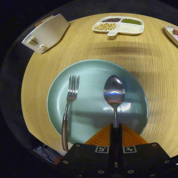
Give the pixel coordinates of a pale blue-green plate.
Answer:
[90, 74]

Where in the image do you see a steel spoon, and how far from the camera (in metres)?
[114, 91], 0.136 metres

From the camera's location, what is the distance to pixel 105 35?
18.9cm

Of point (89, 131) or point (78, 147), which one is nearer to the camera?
point (78, 147)

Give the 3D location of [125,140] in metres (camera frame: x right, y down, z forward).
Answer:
(0.039, 0.074, 0.073)

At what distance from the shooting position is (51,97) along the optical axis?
17.6cm

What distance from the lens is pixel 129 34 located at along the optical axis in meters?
0.163

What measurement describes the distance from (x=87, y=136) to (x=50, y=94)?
136 millimetres

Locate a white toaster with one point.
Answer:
[46,33]

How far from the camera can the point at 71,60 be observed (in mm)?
209

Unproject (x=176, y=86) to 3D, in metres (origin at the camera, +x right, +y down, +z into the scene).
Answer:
(0.187, -0.010, 0.099)

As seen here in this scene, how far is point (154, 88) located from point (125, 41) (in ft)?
0.516

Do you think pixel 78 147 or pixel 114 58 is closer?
pixel 78 147

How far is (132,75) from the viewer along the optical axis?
11.6 cm

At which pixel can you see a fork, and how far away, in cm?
(70, 98), 17.6 cm

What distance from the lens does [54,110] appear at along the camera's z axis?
17.9 centimetres

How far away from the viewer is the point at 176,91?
0.098m

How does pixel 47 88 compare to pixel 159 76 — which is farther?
pixel 47 88

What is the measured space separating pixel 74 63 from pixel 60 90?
75 mm

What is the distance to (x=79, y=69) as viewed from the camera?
0.167 meters

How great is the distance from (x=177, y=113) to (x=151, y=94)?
9.3cm
